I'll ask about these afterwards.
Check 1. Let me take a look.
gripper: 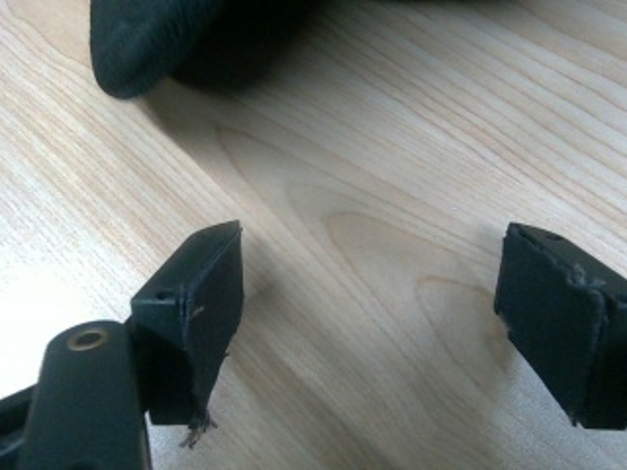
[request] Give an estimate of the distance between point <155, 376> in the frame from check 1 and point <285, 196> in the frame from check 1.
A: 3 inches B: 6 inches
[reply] A
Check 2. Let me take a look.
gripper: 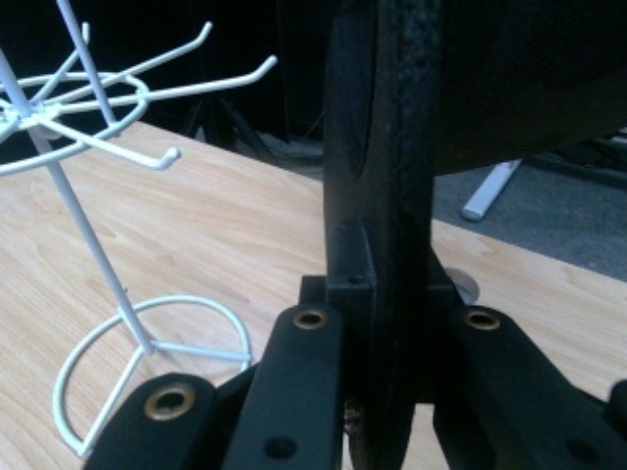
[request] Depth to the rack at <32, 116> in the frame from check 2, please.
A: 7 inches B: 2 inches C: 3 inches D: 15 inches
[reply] A
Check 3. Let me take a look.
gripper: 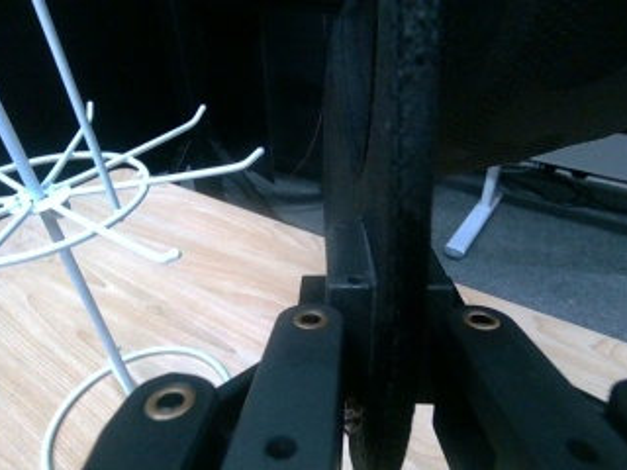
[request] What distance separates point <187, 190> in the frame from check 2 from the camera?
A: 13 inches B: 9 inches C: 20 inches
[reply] C
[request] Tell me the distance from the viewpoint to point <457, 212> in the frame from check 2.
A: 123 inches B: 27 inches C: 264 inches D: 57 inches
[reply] D
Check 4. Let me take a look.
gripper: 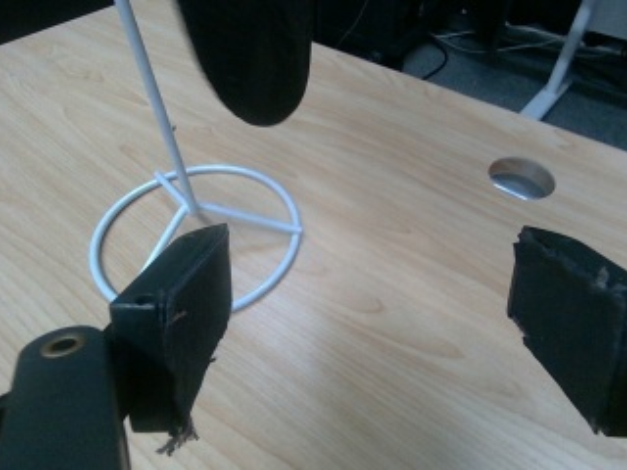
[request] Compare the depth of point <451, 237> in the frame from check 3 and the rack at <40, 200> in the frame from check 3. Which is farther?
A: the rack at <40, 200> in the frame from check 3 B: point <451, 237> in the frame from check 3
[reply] B
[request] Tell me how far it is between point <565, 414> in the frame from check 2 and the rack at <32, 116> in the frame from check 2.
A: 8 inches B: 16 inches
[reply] A
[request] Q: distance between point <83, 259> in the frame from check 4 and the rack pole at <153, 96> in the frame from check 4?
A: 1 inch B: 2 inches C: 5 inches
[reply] C
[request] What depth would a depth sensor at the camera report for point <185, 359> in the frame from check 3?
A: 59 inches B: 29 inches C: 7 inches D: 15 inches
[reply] D
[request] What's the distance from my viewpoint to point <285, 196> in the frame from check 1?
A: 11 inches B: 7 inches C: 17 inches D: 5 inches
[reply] D
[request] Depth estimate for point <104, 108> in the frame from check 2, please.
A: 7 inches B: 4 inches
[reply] A
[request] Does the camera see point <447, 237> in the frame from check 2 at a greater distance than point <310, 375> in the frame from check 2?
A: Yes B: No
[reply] A
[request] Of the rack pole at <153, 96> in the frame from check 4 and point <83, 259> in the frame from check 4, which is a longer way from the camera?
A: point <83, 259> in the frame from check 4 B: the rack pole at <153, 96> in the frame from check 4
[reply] A
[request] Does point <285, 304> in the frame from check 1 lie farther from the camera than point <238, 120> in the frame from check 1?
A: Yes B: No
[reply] B
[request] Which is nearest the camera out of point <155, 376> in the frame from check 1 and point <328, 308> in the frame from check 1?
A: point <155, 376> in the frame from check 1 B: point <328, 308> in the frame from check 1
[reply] A
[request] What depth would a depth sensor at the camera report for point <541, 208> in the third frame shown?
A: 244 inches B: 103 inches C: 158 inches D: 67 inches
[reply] D
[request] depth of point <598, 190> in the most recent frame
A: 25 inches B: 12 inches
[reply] B
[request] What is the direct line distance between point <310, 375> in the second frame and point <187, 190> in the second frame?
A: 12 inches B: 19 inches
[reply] B
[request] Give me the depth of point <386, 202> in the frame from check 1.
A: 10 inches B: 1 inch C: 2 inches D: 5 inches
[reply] D
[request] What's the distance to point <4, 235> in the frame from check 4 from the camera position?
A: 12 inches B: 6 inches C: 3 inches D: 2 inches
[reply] A
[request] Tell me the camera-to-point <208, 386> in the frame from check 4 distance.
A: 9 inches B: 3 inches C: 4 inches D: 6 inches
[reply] A
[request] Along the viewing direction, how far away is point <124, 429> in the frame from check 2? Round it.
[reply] 2 inches
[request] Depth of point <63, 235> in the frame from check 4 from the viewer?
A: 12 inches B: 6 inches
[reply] A
